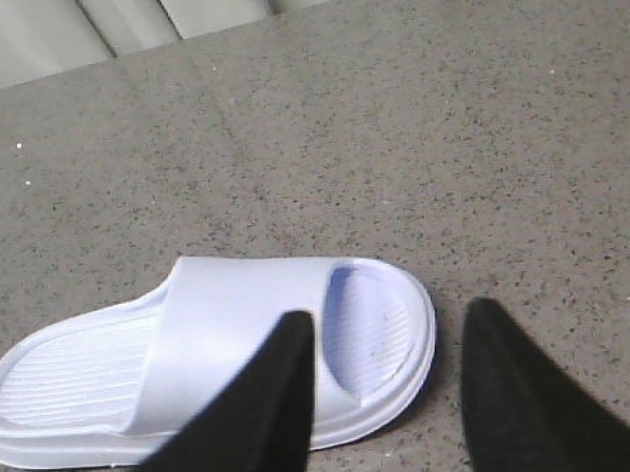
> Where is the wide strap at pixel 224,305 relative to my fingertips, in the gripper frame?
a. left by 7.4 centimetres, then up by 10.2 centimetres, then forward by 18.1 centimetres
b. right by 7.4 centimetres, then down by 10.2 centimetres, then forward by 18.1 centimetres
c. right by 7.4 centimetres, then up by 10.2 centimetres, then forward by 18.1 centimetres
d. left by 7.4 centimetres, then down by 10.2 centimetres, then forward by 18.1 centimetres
d
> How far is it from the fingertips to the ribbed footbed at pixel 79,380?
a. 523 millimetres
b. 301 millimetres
b
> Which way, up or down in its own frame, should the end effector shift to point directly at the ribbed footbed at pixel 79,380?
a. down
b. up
a
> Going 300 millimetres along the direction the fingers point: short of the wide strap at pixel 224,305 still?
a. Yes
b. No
b
